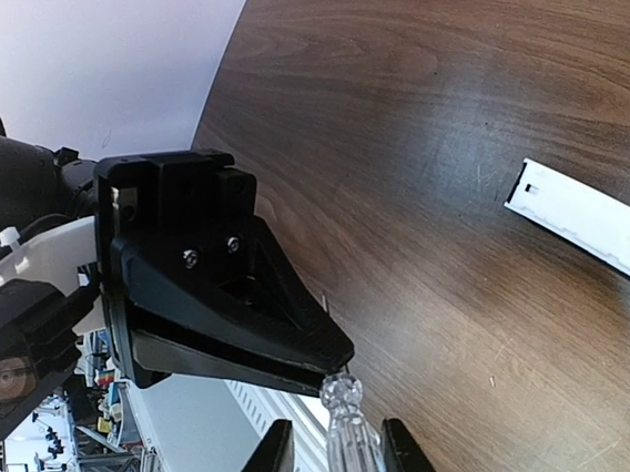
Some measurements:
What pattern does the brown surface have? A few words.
Streaky wood grain
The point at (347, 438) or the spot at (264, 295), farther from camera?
The spot at (264, 295).
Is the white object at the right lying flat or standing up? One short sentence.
It is lying flat on the table.
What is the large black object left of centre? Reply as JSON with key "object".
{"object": "robot gripper"}
